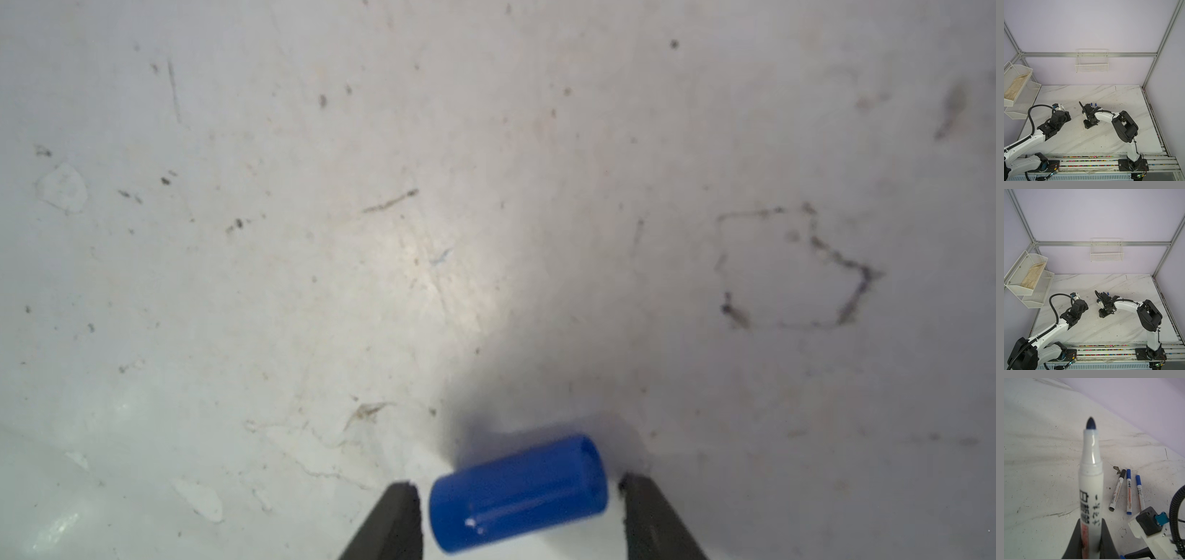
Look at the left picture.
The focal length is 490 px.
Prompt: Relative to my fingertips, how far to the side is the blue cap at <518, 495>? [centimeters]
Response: Right 0.2 cm.

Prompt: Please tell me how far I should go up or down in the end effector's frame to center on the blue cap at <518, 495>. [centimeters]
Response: Up 0.3 cm.

